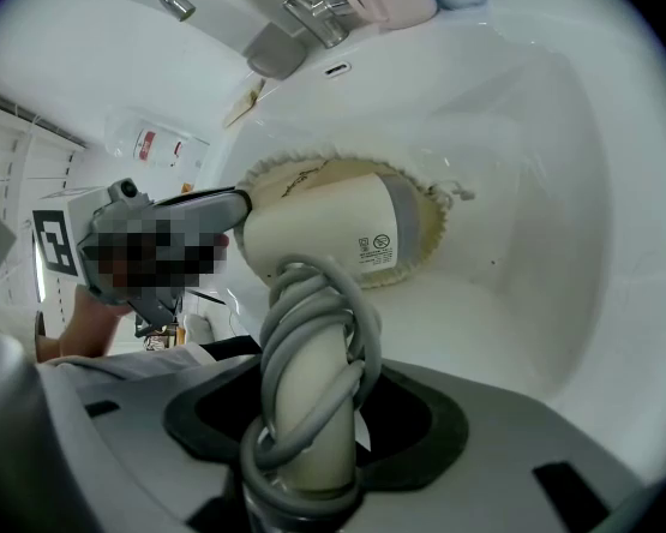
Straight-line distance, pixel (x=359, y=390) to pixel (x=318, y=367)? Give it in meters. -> 0.023 m
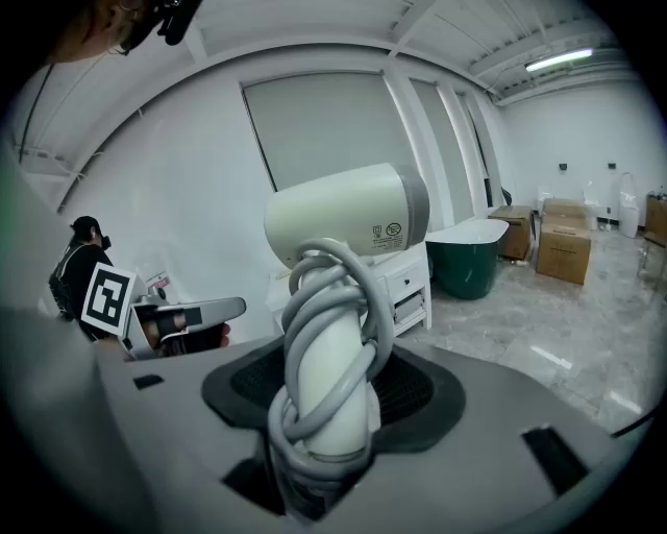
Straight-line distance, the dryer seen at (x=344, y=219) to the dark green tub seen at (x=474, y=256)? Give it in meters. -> 1.290 m
